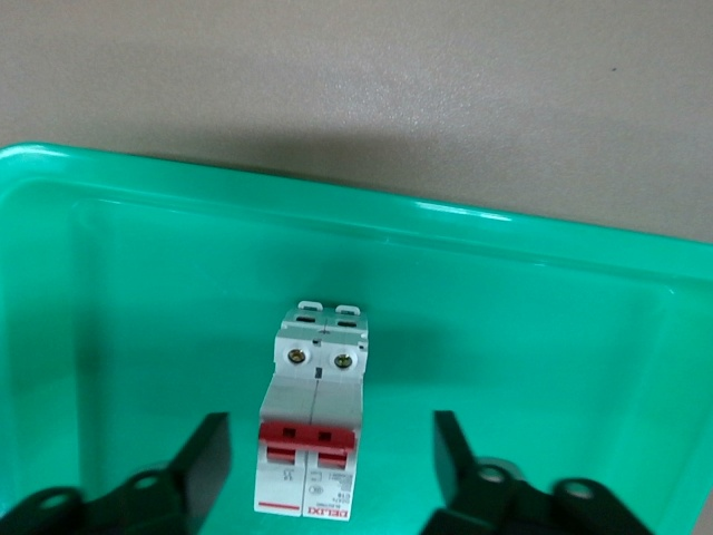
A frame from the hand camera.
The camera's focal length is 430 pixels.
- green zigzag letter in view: False.
- the point at (302, 165) depth value: 18.7 cm.
- estimated 3D distance, the breaker at (314, 429) to the point at (160, 281): 10.9 cm.
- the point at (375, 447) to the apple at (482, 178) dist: Not in frame.
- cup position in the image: Not in view.
- closer one (the point at (368, 395), the green tray at (535, 240)): The green tray at (535, 240).
